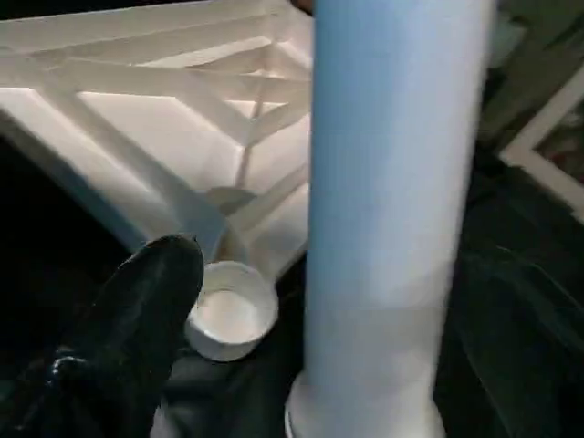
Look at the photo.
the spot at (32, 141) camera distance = 279mm
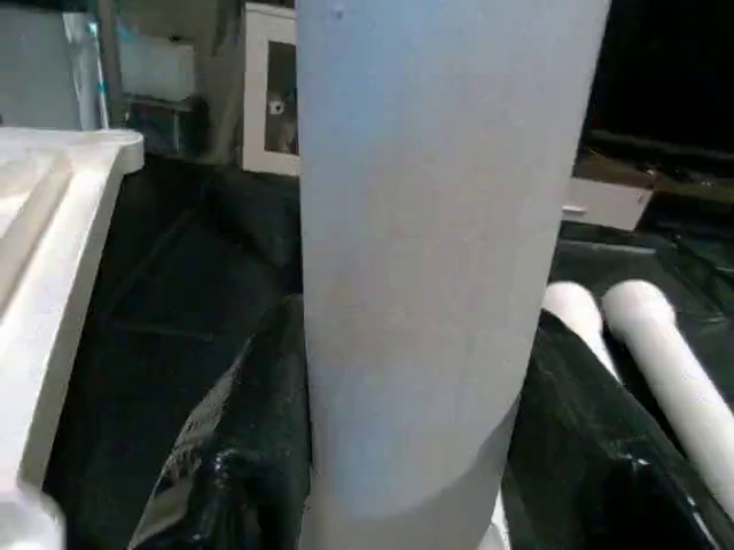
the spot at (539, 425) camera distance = 75mm
